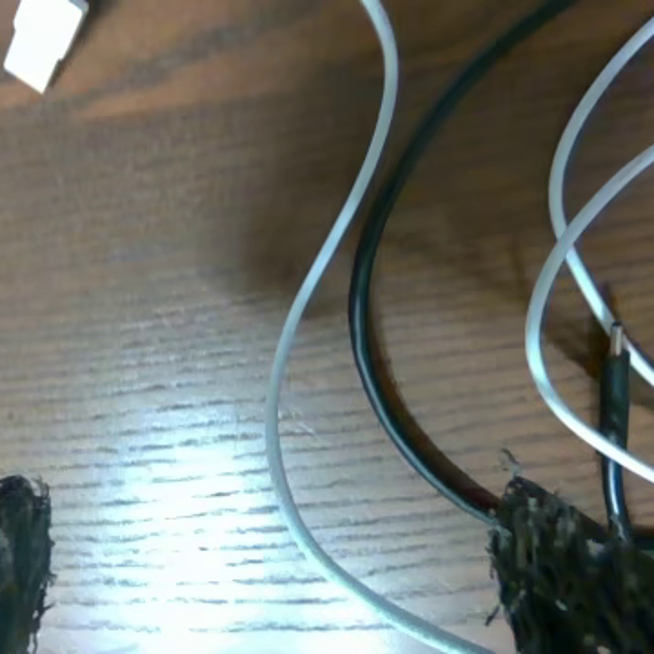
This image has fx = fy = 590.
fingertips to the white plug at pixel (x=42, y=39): 13.7 centimetres.
